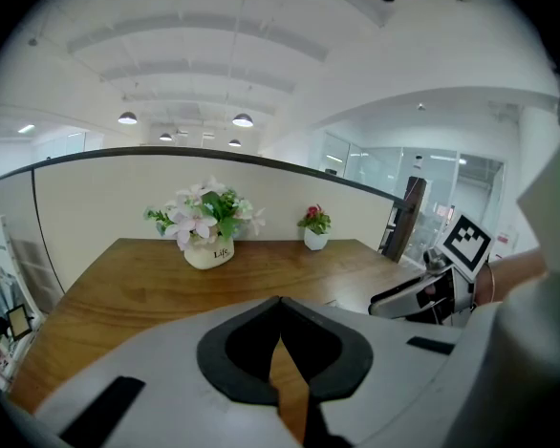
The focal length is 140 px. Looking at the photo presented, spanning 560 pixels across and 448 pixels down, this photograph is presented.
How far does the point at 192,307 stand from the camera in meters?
0.204

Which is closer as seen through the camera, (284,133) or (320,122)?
(320,122)

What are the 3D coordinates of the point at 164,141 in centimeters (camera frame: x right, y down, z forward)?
(-403.3, -293.5, 385.7)

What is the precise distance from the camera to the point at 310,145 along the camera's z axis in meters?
3.031

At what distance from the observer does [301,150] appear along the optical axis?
10.572 feet

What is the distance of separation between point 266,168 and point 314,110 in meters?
2.982

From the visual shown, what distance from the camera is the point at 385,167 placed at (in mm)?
2947

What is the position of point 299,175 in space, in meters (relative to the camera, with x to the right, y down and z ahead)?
(0.067, -0.167, 0.477)

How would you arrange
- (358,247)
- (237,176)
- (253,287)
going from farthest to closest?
(358,247) > (237,176) > (253,287)

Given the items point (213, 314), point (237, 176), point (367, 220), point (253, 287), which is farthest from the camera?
point (367, 220)

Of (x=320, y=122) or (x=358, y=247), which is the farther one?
(x=320, y=122)

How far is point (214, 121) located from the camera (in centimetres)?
426.6

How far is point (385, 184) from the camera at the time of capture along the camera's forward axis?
297.4cm

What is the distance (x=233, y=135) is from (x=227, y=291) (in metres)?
5.778

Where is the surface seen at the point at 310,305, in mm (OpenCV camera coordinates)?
(21, 56, 91)

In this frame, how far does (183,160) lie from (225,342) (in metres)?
0.440

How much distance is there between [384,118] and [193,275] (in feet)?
14.286

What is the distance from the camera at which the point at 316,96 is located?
2311 millimetres

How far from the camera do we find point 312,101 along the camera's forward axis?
2.439 m

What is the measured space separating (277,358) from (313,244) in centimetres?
37.5

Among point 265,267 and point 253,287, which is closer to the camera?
point 253,287

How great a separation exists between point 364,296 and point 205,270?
38.4 centimetres

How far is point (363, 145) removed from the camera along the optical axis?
3.374 m
